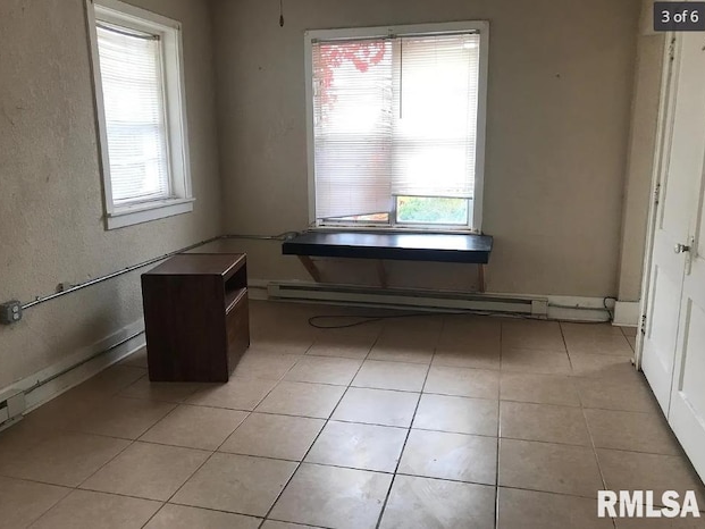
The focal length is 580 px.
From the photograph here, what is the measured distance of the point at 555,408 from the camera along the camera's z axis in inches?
118

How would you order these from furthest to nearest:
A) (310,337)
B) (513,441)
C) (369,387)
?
(310,337) > (369,387) > (513,441)

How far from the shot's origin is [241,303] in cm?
367

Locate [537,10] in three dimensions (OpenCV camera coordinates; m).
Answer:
(1.27, -1.74, 4.02)

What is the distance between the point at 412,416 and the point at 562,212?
2.14m

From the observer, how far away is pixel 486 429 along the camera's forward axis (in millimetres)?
2780

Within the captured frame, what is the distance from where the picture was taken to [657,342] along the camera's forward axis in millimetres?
3128

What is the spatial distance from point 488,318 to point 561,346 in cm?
70

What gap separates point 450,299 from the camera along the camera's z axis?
15.0 ft

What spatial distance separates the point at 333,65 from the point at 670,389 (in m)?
3.18

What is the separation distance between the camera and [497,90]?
418 centimetres

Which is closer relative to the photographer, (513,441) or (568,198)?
(513,441)

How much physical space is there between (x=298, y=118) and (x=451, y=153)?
48.5 inches

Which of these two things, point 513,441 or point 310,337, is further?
point 310,337

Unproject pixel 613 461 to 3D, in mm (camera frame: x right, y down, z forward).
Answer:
(1116, 842, 2508)

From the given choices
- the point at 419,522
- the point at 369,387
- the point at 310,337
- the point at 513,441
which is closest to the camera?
the point at 419,522

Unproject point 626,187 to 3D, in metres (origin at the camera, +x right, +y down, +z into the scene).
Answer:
(1.91, -0.54, 4.10)

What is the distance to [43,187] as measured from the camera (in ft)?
9.94

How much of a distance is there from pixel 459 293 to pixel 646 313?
1.47 m

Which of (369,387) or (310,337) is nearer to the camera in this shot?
(369,387)

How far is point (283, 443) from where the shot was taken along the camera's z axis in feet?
8.78

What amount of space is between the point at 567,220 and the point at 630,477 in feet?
7.42

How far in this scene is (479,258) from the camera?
3932mm
